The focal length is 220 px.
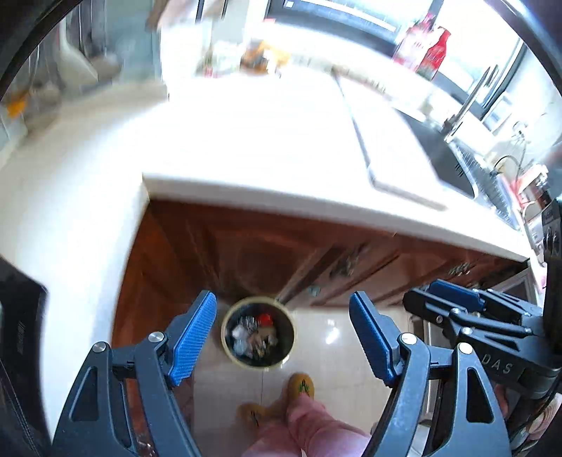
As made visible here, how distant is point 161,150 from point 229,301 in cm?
71.6

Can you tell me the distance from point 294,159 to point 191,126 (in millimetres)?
151

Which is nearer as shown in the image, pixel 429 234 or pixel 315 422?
pixel 429 234

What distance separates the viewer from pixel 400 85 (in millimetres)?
514

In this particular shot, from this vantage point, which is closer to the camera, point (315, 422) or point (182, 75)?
point (182, 75)

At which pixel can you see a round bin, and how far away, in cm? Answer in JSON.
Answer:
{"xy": [259, 335], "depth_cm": 78.8}

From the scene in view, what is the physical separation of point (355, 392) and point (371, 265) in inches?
29.97

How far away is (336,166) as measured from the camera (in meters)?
0.26

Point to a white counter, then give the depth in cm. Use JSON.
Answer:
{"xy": [266, 148], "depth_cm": 25.3}

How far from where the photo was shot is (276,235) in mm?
328

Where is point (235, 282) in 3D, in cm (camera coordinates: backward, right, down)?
(-57.9, -12.2, 12.1)

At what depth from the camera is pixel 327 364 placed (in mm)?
828

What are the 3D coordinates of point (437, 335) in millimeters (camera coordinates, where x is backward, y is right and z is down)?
(-793, 793, 489)

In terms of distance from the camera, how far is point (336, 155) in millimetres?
273

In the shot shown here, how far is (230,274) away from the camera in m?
0.53

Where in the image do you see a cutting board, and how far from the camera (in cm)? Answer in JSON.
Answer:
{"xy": [386, 140], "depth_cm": 32.1}

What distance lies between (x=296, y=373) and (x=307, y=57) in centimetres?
115.4

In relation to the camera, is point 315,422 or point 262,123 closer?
point 262,123

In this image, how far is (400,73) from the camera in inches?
18.81

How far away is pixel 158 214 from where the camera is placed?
0.948 ft
